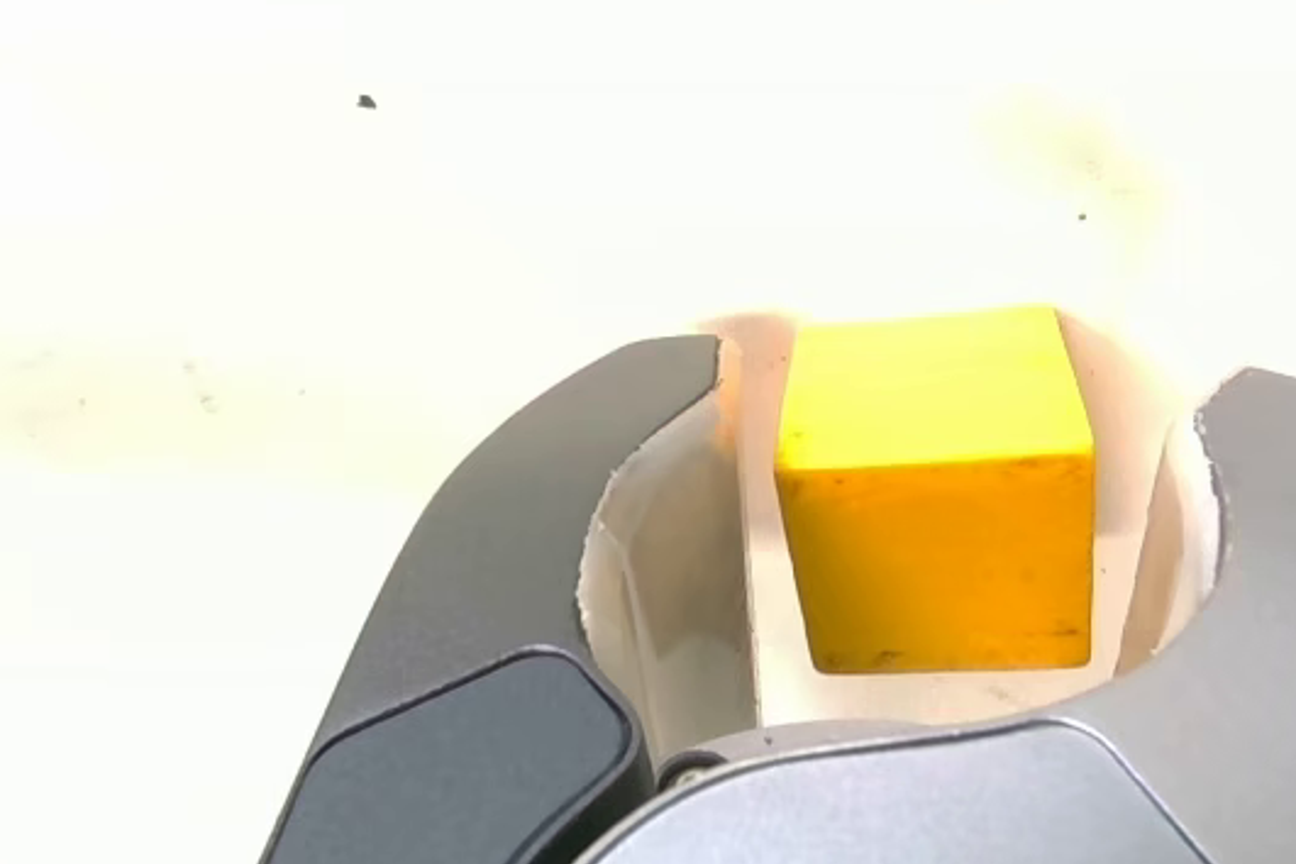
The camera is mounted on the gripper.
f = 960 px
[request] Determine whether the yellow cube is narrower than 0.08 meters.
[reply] Yes
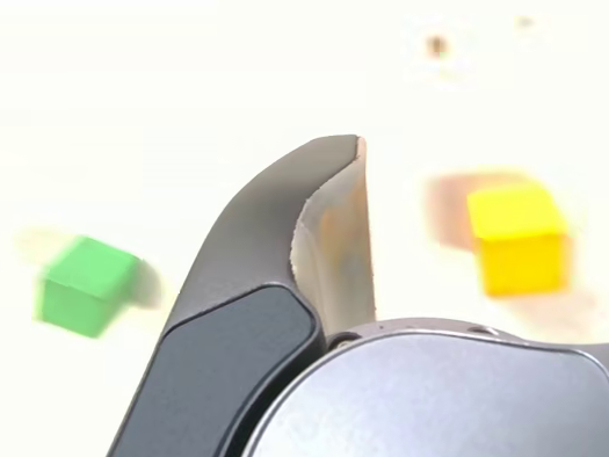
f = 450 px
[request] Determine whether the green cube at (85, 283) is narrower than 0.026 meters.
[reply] No
